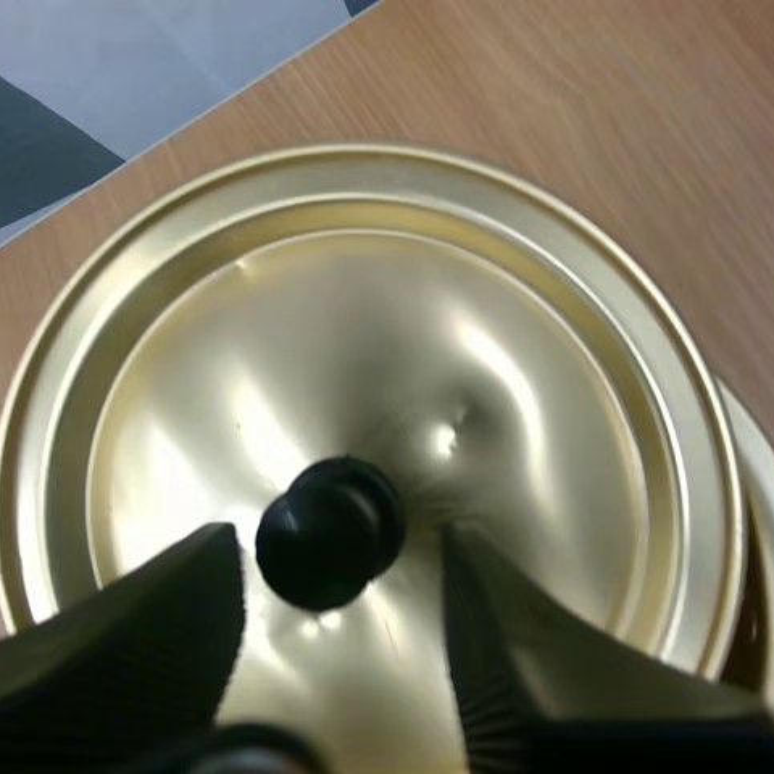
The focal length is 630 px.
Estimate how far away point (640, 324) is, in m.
0.136
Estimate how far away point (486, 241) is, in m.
0.145
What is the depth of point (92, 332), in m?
0.149
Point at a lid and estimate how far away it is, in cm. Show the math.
Position in the image: (392, 307)
Opposite edges: (52, 308), (736, 611)
Apparent span = sqrt((736 - 52)**2 + (611 - 308)**2) = 748 px
Real span ~ 16.7 cm
Distance from the camera = focal length * real span / apparent span = 630 * 16.7 / 748 = 14.1 cm
